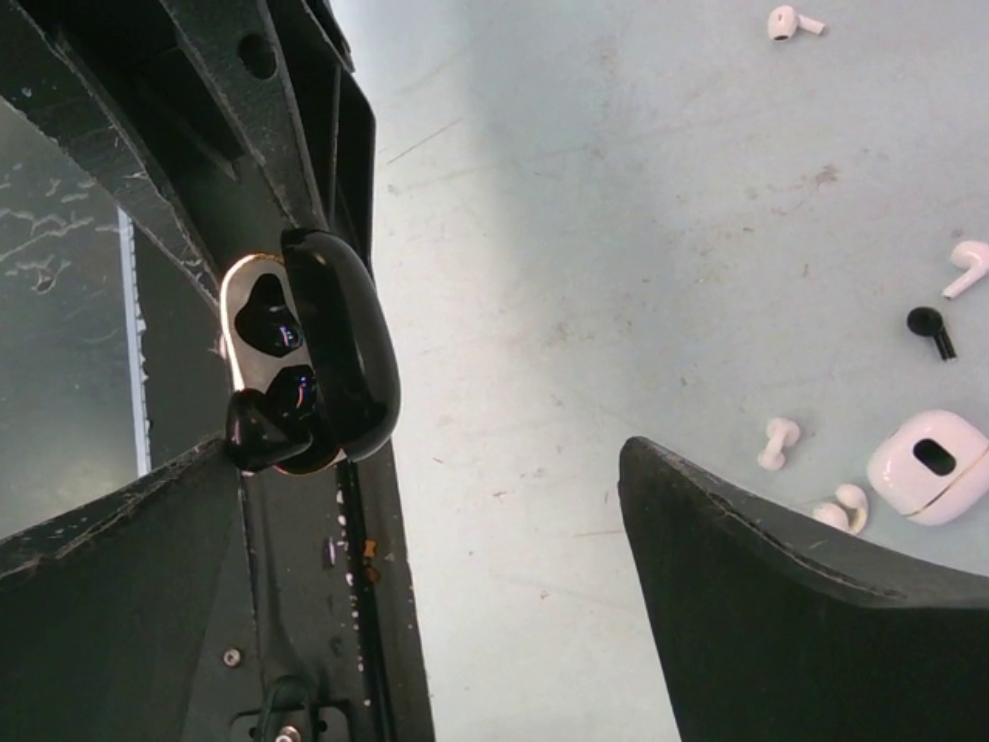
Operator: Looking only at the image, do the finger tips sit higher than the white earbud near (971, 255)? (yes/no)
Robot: no
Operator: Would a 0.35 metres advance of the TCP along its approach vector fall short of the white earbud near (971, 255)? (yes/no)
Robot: no
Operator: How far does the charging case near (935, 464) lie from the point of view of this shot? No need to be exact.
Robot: roughly 0.32 metres
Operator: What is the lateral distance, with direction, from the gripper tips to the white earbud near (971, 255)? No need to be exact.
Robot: right by 0.28 metres
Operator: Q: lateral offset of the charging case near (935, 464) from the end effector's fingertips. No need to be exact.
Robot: right by 0.24 metres
